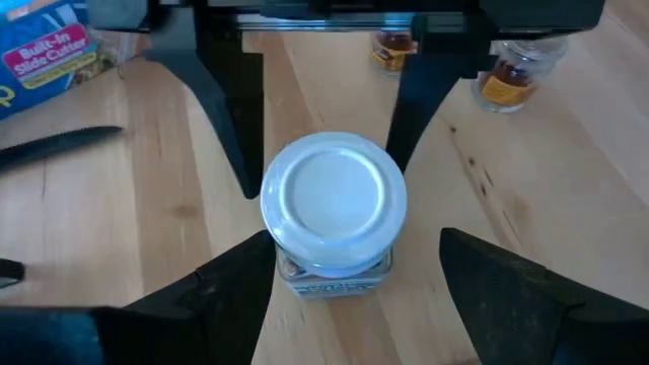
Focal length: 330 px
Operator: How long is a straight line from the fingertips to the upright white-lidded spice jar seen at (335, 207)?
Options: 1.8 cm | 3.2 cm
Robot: 1.8 cm
